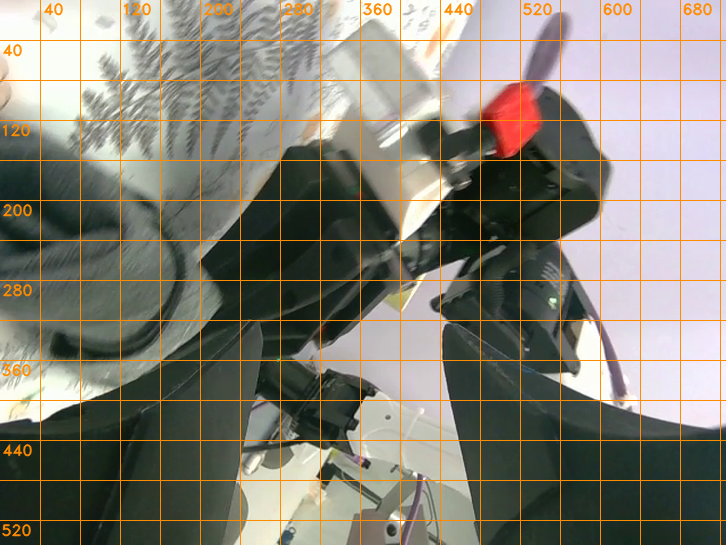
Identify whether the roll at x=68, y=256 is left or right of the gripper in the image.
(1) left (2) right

(1)

